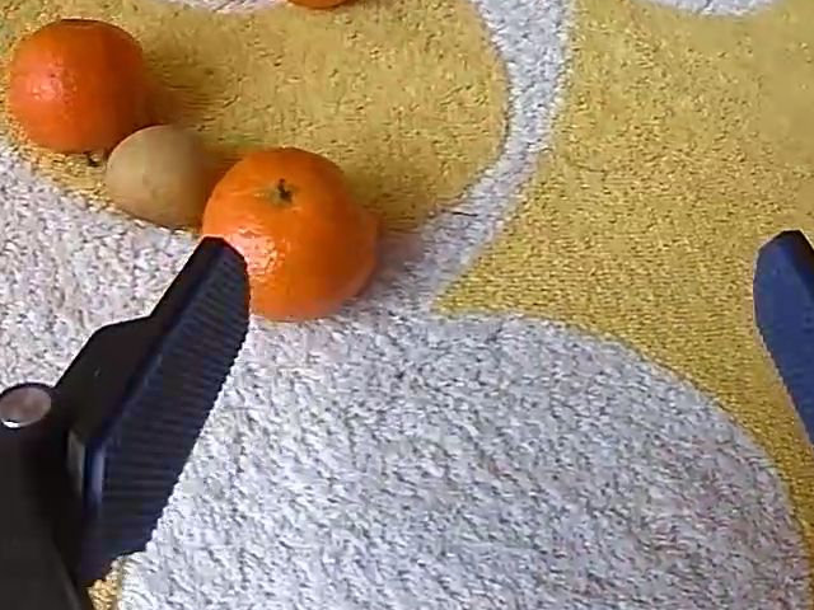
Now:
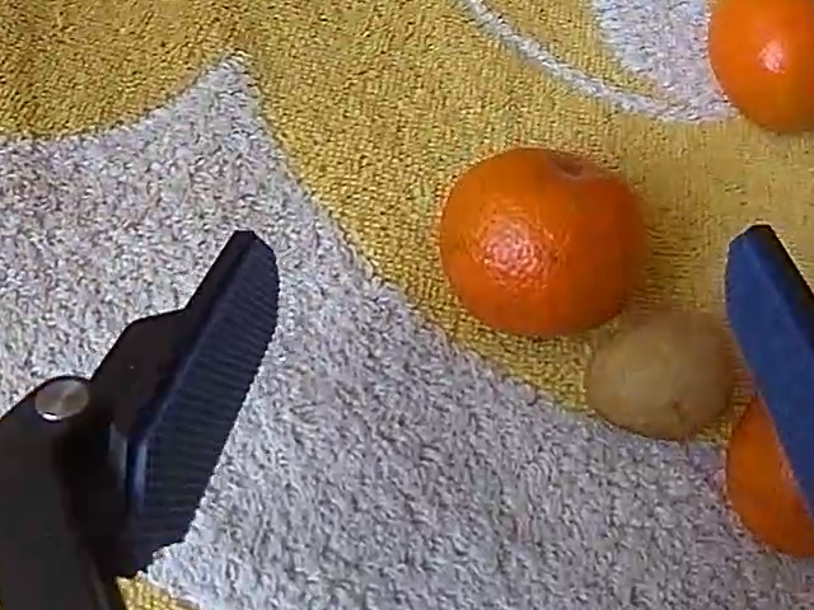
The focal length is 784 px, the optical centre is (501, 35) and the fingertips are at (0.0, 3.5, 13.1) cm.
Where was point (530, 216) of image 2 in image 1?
[45, 55]
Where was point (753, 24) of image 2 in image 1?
out of view
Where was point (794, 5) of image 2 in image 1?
out of view
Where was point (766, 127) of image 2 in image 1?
[309, 7]
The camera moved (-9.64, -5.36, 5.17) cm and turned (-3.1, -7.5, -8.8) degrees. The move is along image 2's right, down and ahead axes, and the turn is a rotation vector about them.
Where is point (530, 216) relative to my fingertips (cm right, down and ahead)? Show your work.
Same point in image 1: (45, 55)
Lens distortion: too large to triangulate
Depth ≈ 13.7 cm
Right of the camera = (x - centre x) × depth / focal length = (530 - 501) × 13.7 / 784 = 0.5 cm
Down from the camera = (y - centre y) × depth / focal length = (216 - 35) × 13.7 / 784 = 3.2 cm
Offset = (right, down, depth) - fingertips = (0.5, 3.2, 13.7) - (0.0, 3.5, 13.1) = (0.5, -0.3, 0.6) cm
If I closed now, would that point be between the fingertips? maybe
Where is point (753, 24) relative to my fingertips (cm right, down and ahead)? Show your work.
Same point in image 1: out of view, so can't triangulate
Depth ≈ 18.8 cm
Right of the camera ≈ 6.3 cm
Down from the camera ≈ -0.3 cm
Offset = (right, down, depth) - fingertips = (6.3, -0.3, 18.8) - (0.0, 3.5, 13.1) = (6.3, -3.8, 5.7) cm
If I closed now, would that point be between the fingertips? no
